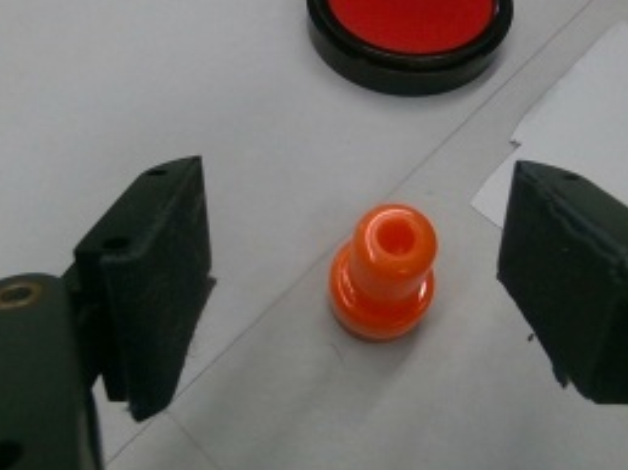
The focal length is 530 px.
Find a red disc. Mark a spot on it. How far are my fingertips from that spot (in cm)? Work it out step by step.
Where the fingertips would meet: pixel (344, 225), depth ≈ 10.8 cm
Red disc: pixel (412, 3), depth ≈ 17.4 cm
Ahead = object depth - fingertip depth = 17.4 - 10.8 = 6.6 cm
Right of the fingertips ≈ 2.5 cm
Down from the fingertips ≈ -7.6 cm
Straight-line distance = √(ahead² + right² + down²) = √(6.6² + 2.5² + (-7.6)²) = 10.4 cm
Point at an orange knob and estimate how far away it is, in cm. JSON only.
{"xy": [380, 276], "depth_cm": 11.0}
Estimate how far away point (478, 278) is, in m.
0.145
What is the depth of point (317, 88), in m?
0.173
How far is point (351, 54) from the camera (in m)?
0.165
